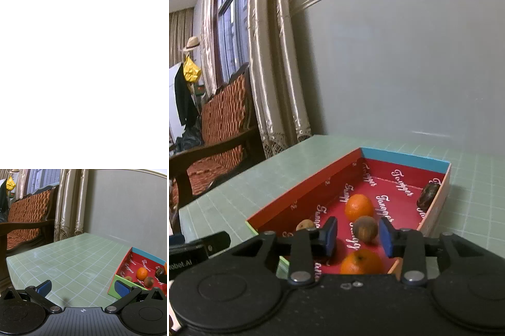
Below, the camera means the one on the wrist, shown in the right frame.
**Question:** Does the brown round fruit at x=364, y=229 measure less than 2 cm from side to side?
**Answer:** no

